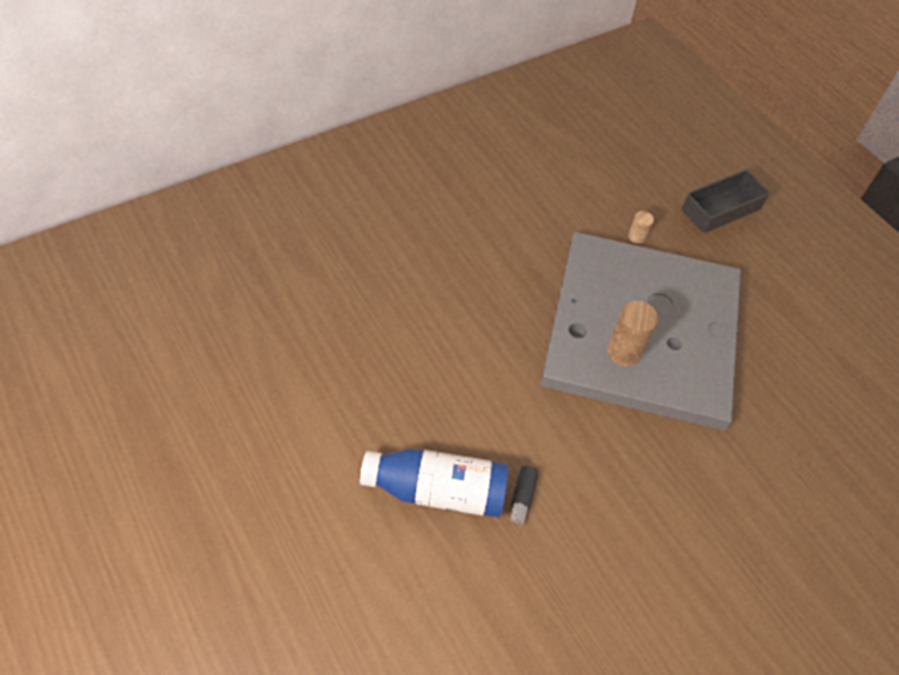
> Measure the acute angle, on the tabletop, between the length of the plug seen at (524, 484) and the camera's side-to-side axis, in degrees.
roughly 75°
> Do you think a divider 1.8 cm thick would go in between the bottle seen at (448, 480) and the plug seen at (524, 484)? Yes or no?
no
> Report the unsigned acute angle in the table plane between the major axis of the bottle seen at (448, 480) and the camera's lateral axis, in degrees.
roughly 9°
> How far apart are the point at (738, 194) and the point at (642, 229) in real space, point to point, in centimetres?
roughly 15.4 cm
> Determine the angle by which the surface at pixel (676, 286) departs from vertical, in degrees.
roughly 90°
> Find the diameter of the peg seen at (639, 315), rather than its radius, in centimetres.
roughly 3.5 cm
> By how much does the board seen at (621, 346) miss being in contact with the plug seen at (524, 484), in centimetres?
roughly 9.4 cm
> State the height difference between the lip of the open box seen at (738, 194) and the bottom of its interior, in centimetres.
roughly 2.3 cm
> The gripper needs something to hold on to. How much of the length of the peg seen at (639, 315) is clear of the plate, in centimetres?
roughly 6.0 cm
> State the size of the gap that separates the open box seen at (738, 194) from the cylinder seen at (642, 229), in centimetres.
roughly 6.1 cm
